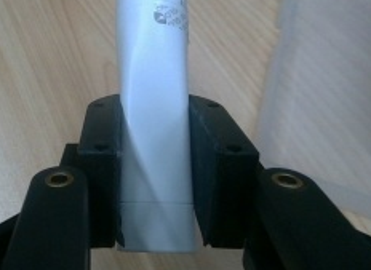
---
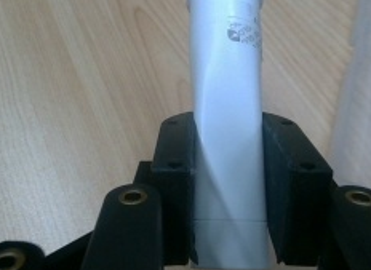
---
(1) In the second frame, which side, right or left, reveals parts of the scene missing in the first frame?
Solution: left
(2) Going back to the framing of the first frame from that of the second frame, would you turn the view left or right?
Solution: right
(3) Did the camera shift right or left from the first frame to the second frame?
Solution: left
